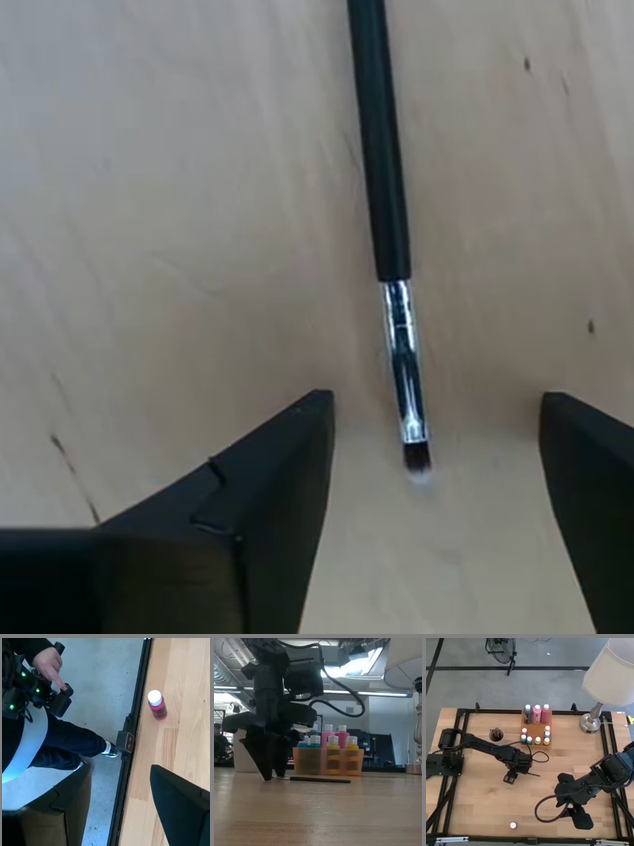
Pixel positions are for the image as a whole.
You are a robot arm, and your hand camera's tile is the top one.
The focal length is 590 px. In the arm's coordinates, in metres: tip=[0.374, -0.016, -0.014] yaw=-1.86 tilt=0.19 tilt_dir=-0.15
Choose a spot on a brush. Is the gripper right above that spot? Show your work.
Brush: pixel (380, 164)
Where the gripper would land: (435, 417)
Offset right in the picture ≈ -0.010 m
Offset up in the picture ≈ 0.044 m
Picture right, in the arm's axes = (cos(yaw), sin(yaw)) = (cos(-1.86), sin(-1.86)) = (-0.285, -0.958)
Picture up, in the arm's axes = (-sin(yaw), cos(yaw)) = (0.958, -0.285)
Move = offset right * picture right + offset up * picture up = -0.010 * (-0.285, -0.958) + 0.044 * (0.958, -0.285) = (0.045, -0.003) m
Goal = tip + move = (0.374, -0.016) + (0.045, -0.003) = (0.419, -0.019) m
Length of the move = sqrt(0.045^2 + (-0.003)^2) = 0.045 m
Lined up (within 0.02 m)? 0.045 >= 0.02, so no
